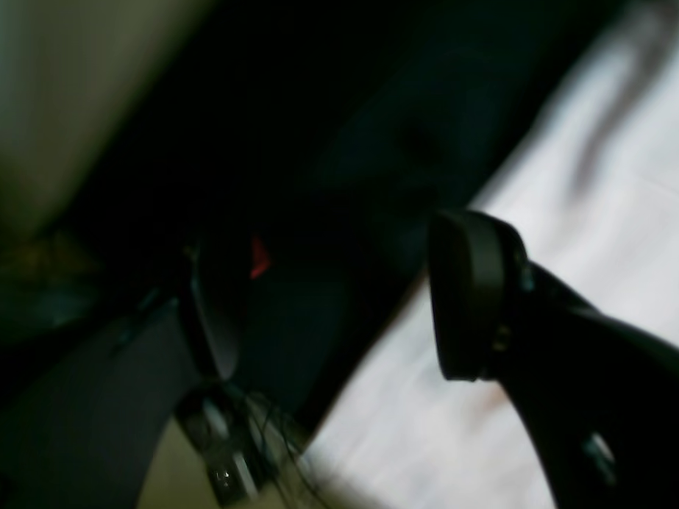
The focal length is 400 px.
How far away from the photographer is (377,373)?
0.22 meters

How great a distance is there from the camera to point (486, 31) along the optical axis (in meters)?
0.25

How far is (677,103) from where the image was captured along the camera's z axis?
251 mm

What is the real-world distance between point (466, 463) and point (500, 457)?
1.8cm

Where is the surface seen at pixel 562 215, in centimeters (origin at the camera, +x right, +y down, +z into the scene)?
(13.2, -2.3, 23.3)

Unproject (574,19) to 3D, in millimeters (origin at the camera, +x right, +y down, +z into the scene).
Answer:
(158, -157, 261)

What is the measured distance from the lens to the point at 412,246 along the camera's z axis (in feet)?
0.75

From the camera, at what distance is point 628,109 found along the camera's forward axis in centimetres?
24.9

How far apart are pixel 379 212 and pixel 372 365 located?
8.5 centimetres

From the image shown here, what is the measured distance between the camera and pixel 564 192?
0.775ft

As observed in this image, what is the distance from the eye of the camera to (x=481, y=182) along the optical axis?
23.5 centimetres

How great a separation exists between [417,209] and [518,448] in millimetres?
137

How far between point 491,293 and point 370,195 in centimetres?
15.4

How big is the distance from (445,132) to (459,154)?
16mm

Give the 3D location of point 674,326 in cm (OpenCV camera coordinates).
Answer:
(18.7, 4.1, 21.6)

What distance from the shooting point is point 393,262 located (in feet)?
0.75

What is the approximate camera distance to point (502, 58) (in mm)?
248

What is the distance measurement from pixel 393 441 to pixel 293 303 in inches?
3.53
